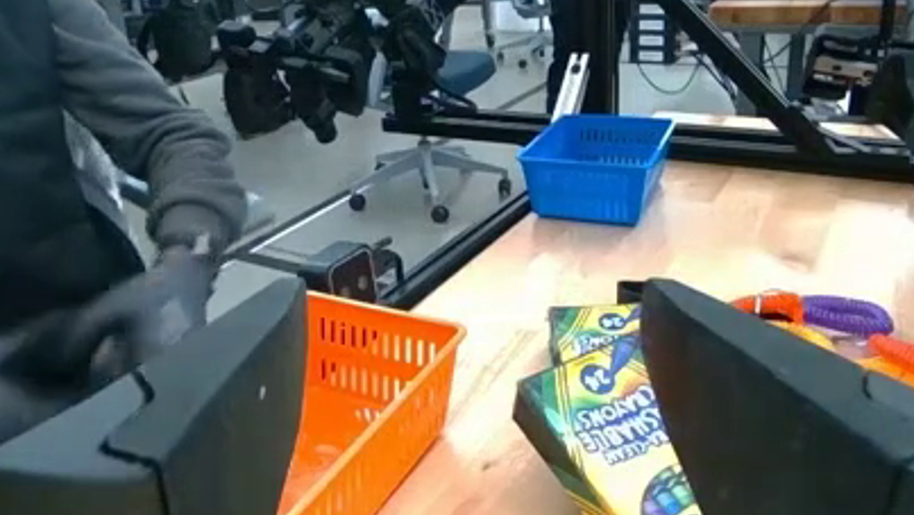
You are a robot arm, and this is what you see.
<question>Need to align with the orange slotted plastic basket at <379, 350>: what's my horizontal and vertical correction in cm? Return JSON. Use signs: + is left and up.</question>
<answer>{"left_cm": 3.0, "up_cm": -16.7}</answer>
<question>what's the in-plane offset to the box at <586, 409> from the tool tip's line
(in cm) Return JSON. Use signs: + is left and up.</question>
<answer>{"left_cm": -6.4, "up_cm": -14.9}</answer>
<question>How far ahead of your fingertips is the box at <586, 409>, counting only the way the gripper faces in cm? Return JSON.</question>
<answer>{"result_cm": 17.1}</answer>
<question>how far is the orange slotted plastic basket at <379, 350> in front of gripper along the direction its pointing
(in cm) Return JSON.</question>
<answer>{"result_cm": 24.5}</answer>
